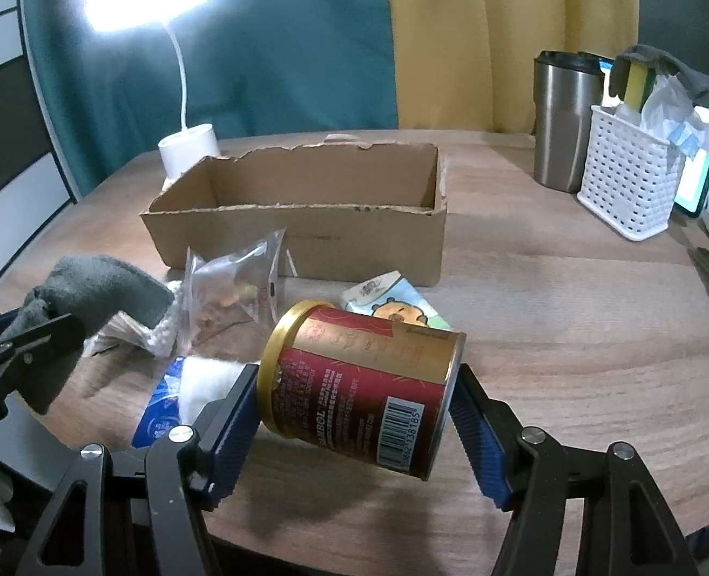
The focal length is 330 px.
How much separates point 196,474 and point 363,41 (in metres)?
0.558

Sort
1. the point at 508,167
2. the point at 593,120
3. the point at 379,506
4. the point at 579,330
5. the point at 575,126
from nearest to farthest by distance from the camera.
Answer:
the point at 379,506 → the point at 579,330 → the point at 593,120 → the point at 575,126 → the point at 508,167

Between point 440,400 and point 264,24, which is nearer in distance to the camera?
point 440,400

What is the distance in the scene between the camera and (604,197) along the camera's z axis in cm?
26.6

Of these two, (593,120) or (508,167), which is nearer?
(593,120)

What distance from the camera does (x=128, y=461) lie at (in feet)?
0.210

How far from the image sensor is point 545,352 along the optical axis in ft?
0.616

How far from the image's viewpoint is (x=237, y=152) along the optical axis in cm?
52.1

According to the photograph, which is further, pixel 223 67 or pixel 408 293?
pixel 223 67

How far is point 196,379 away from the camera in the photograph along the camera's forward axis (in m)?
0.154

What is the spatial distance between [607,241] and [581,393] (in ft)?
0.606

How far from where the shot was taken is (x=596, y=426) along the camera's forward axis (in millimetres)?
144

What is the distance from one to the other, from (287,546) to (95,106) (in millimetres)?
843

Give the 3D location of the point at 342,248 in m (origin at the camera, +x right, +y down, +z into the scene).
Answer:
(-0.008, -0.027, 0.231)

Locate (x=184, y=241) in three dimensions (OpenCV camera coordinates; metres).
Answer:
(-0.147, -0.040, 0.260)

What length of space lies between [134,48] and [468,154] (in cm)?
67.3

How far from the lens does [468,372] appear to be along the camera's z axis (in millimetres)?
104

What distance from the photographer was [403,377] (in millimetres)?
91

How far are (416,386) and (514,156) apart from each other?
1.456ft

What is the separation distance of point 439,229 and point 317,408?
14.6cm

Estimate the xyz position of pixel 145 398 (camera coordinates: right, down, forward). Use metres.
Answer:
(-0.146, 0.078, 0.190)

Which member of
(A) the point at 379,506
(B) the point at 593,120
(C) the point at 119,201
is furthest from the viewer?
(C) the point at 119,201

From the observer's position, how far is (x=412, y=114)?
500 mm
